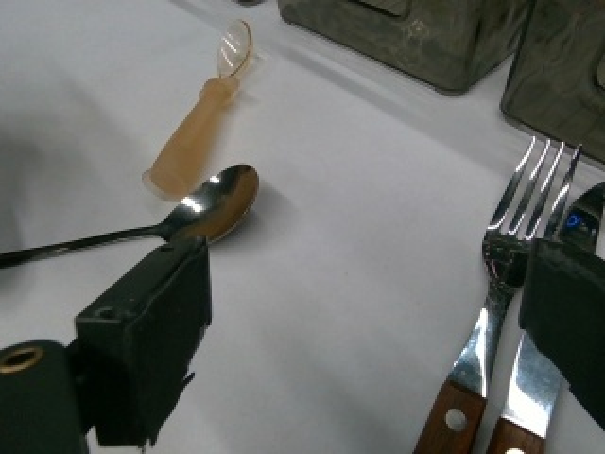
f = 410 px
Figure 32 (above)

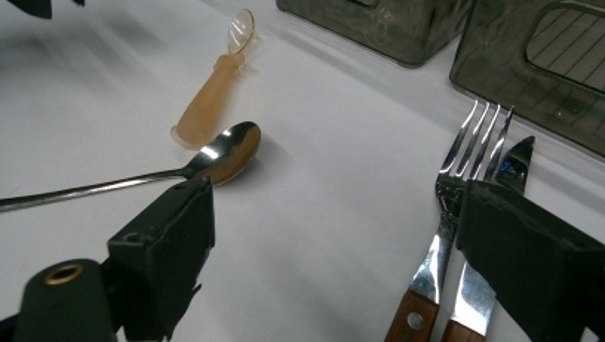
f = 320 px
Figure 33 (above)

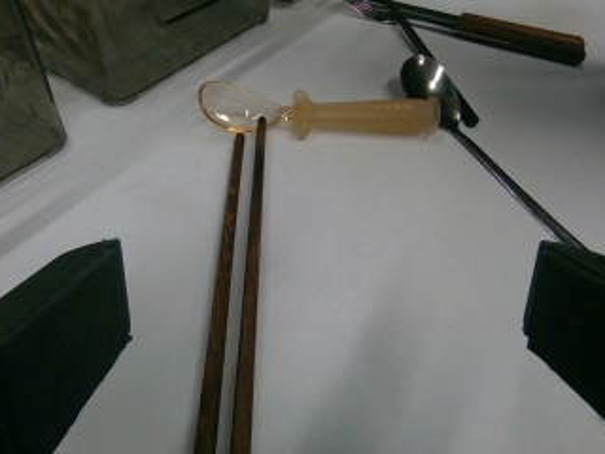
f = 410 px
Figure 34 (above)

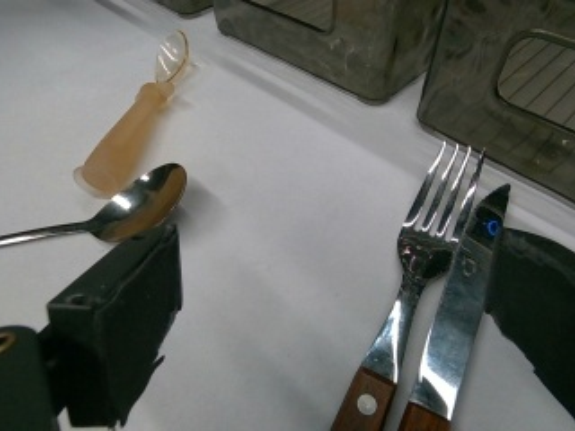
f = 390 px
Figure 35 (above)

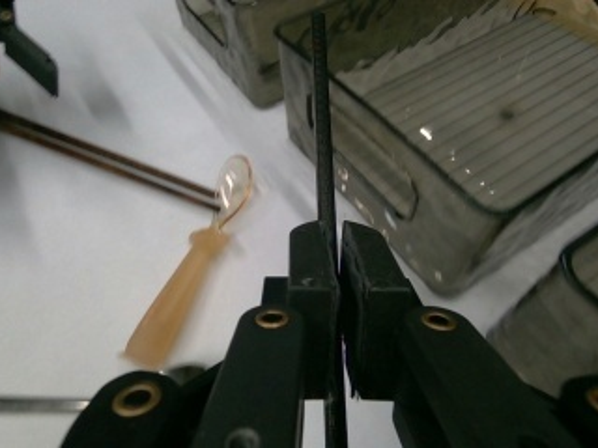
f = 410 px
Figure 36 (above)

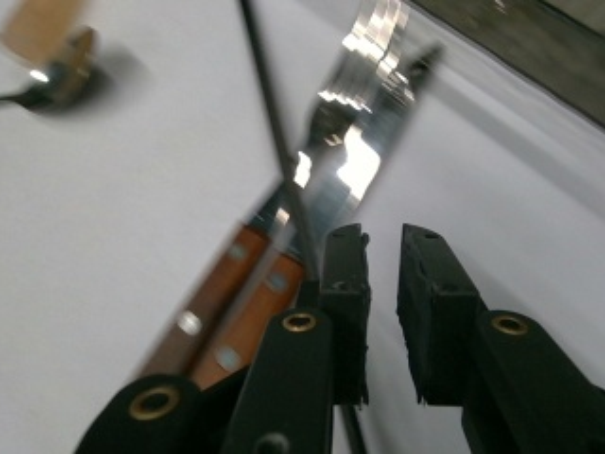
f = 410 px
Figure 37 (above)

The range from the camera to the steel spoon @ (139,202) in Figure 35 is 162 millimetres.
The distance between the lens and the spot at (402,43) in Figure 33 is 206 millimetres.
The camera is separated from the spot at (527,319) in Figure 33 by 68 millimetres.
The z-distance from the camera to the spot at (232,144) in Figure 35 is 206 millimetres.
